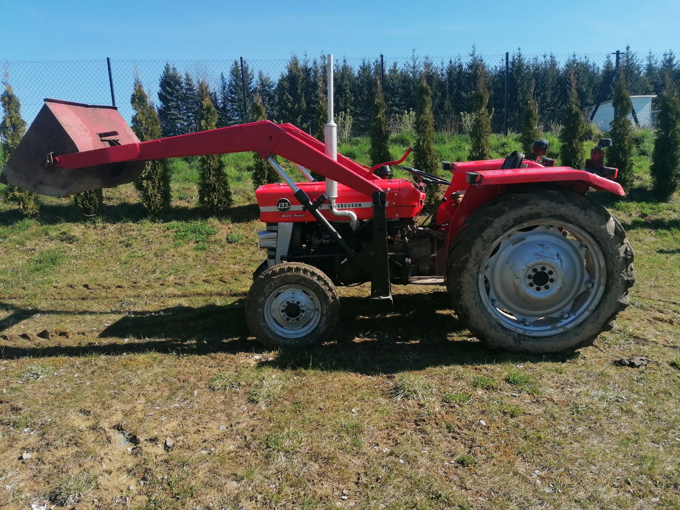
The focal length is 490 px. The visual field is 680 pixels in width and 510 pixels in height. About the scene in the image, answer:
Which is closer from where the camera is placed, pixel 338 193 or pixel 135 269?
pixel 338 193

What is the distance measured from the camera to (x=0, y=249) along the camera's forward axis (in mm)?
8023

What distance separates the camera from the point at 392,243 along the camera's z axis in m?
4.52

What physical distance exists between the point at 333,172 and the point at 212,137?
106 cm

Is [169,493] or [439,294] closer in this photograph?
[169,493]

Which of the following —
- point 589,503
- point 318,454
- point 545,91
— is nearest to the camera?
point 589,503

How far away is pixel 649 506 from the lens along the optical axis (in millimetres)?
2244

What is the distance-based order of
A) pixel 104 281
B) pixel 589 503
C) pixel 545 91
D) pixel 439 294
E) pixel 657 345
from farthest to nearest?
pixel 545 91
pixel 104 281
pixel 439 294
pixel 657 345
pixel 589 503

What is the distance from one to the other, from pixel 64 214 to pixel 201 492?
8.50 m

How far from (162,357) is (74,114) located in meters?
2.39

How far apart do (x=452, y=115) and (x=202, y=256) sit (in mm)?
9722

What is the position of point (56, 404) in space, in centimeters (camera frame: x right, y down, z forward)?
(-192, 101, 334)

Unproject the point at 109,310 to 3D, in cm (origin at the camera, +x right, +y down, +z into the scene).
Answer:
(-254, 62, 543)

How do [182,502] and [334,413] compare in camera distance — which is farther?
[334,413]

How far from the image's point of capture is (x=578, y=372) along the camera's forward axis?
3510 millimetres

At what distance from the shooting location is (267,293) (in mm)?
4027

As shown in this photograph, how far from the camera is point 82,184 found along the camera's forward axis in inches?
177

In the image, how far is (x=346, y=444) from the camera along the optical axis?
2.74 meters

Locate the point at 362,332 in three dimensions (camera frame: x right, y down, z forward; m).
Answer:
(0.21, 0.71, 4.55)

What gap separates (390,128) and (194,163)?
16.8 ft

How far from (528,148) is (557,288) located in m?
7.72

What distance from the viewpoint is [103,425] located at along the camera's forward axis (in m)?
3.03

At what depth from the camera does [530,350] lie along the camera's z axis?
376cm
